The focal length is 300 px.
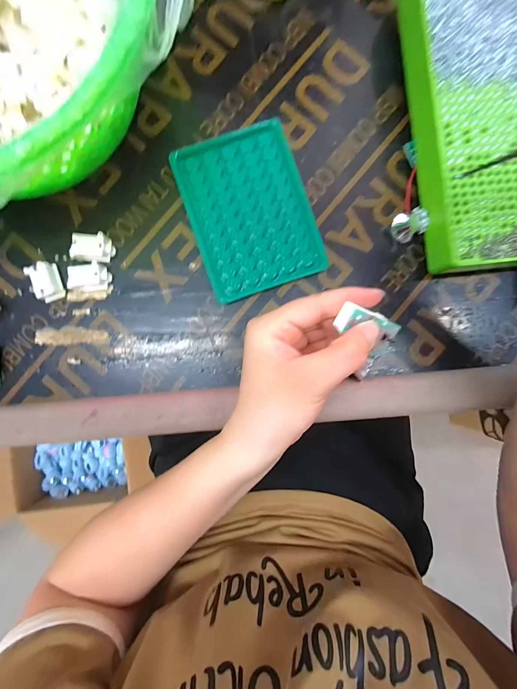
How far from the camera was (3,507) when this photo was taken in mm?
947

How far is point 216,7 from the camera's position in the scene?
25.1cm

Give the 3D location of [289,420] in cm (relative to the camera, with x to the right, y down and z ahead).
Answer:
(1.8, 4.4, 17.4)

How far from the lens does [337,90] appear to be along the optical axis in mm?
250

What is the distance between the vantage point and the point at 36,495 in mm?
830

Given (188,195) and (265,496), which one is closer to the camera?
(188,195)

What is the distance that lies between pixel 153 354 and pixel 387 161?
0.825ft

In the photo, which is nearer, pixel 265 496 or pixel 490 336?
pixel 490 336

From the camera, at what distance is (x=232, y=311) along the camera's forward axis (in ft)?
0.82

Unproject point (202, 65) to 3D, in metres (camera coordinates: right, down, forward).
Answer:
(-0.047, -0.233, 0.250)

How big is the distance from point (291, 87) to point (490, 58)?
15.3 cm

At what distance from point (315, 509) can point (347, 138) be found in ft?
1.10

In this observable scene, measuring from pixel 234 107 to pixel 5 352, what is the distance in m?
0.27

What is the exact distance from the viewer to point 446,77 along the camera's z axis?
237 mm

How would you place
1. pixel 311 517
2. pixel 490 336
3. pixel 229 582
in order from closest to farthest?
pixel 229 582 → pixel 490 336 → pixel 311 517

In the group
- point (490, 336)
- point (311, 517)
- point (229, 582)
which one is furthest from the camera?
point (311, 517)

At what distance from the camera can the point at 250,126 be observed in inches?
9.74

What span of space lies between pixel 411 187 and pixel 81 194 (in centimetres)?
27.0

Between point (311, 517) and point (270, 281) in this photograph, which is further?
point (311, 517)

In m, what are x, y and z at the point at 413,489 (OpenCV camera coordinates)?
(0.199, 0.186, 0.386)

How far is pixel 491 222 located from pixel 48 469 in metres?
1.07

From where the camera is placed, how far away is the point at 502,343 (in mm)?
246

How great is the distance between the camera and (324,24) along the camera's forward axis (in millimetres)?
252
